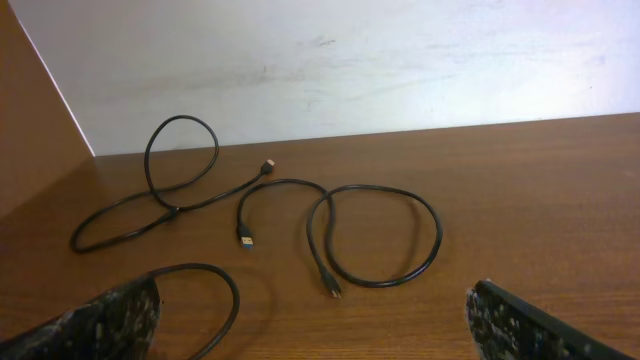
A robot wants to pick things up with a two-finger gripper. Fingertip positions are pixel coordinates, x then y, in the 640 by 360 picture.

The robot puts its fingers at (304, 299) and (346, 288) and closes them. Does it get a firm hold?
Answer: No

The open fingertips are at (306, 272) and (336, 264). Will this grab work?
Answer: Yes

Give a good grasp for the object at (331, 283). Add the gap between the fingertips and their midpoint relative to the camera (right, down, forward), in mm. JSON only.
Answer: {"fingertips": [[300, 252], [324, 246]], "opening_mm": 27, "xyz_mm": [-9, 76, 360]}

